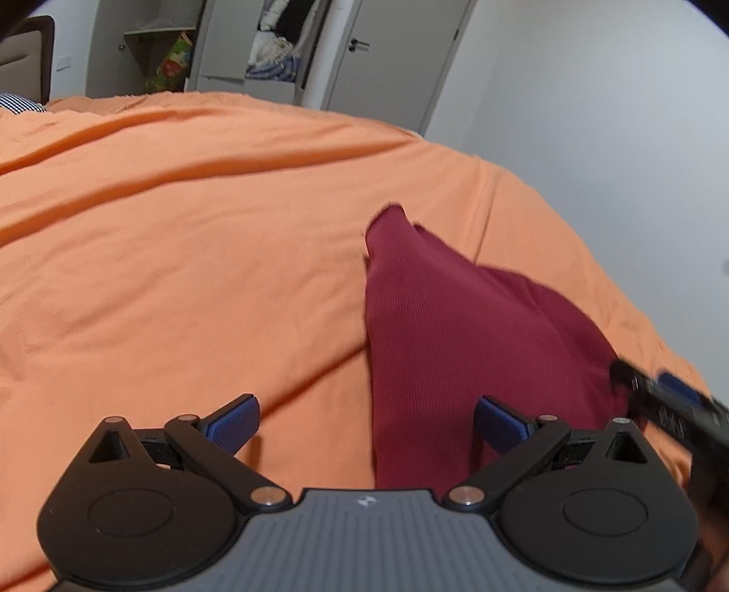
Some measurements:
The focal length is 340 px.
> How far is the spot at (267,303) from where the picture was taken? Answer in meters. Digits only.
0.221
> Point to the orange-sheeted bed, then give the depth in meters. If something is missing from the image, reply NOT_FOUND.
(182,227), 0.243 metres
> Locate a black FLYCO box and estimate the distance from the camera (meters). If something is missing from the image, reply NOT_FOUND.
NOT_FOUND
